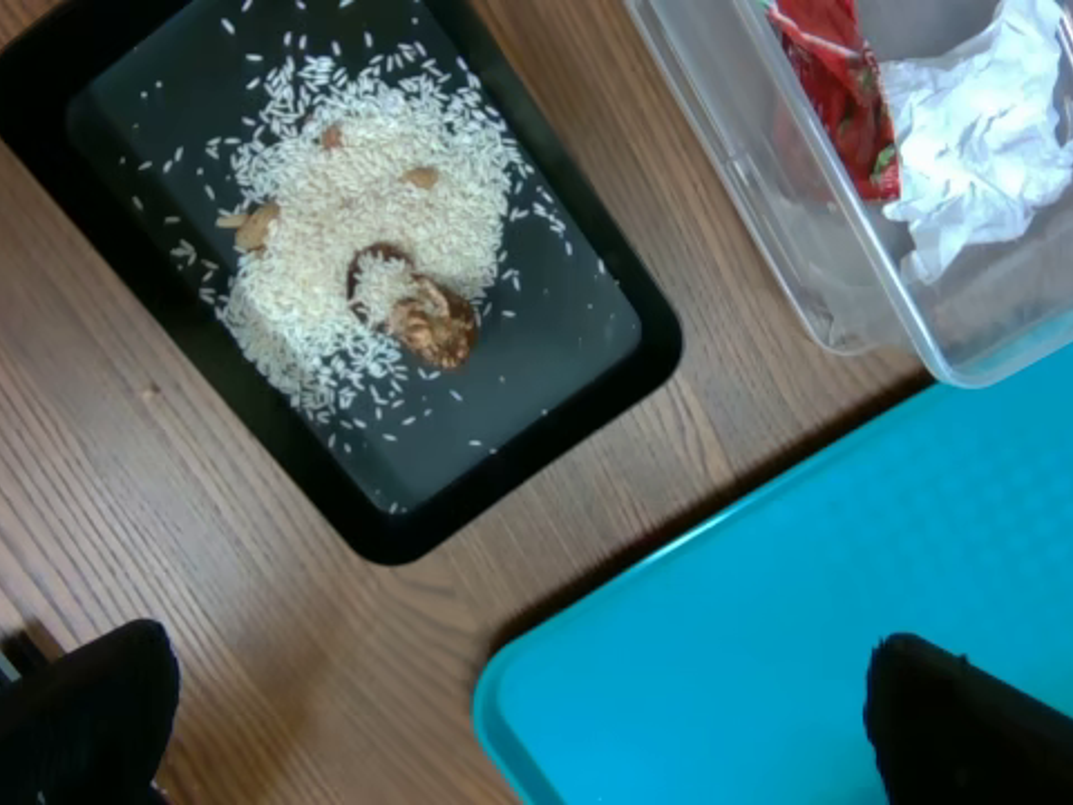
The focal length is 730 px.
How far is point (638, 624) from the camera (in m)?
0.400
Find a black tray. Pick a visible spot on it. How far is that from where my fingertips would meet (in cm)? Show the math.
Where the fingertips would meet: at (520, 662), depth ≈ 9.5 cm
Black tray: at (571, 358), depth ≈ 36.6 cm
Ahead = object depth - fingertip depth = 36.6 - 9.5 = 27.1 cm
Right of the fingertips ≈ 2.3 cm
Down from the fingertips ≈ -5.7 cm
Total distance = √(ahead² + right² + down²) = √(27.1² + 2.3² + (-5.7)²) = 27.8 cm
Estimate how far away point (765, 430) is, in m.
0.384
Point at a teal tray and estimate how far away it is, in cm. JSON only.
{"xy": [1002, 526], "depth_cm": 40.6}
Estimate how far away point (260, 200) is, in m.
0.335
